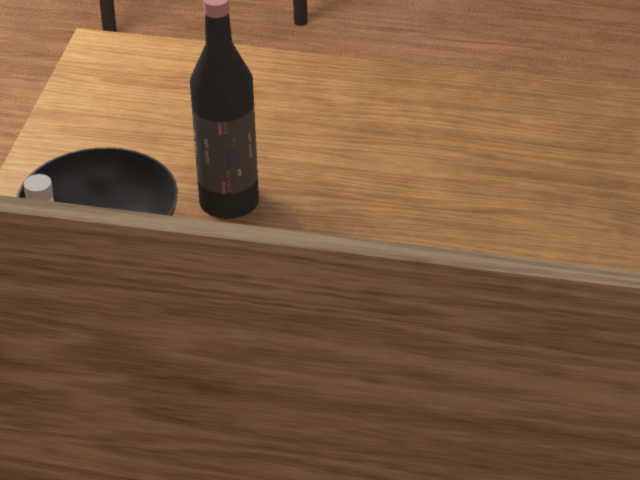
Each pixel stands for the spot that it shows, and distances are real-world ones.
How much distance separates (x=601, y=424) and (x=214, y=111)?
2.843 feet

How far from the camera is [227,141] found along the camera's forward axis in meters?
2.379

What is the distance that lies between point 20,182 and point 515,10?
167.1 cm

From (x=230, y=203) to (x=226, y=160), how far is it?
6.8cm

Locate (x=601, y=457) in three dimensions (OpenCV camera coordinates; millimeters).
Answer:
(236, 182, 1648)

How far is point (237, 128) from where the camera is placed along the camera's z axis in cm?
237.2

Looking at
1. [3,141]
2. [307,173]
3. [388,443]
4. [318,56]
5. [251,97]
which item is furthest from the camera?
[3,141]

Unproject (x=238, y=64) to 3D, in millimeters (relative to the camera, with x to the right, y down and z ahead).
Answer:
(-97, -209, 2338)

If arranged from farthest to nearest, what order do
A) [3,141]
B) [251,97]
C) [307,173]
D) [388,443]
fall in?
[3,141] > [307,173] > [251,97] > [388,443]

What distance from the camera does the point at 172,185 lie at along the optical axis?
2.414 metres

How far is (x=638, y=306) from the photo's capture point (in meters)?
1.534

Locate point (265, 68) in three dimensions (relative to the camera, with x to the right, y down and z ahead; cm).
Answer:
(-7.5, -23.6, 270.4)

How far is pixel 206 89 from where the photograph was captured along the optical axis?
2338 mm

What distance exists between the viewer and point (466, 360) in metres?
1.609

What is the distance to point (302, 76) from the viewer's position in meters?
2.688

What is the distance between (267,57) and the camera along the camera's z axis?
272.5 centimetres

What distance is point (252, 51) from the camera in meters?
2.737

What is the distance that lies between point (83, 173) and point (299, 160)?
0.922 feet

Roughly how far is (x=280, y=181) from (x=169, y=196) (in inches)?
6.43

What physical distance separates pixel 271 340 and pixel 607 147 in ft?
3.349

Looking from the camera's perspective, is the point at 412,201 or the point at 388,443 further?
the point at 412,201

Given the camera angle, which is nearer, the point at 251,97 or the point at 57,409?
the point at 57,409
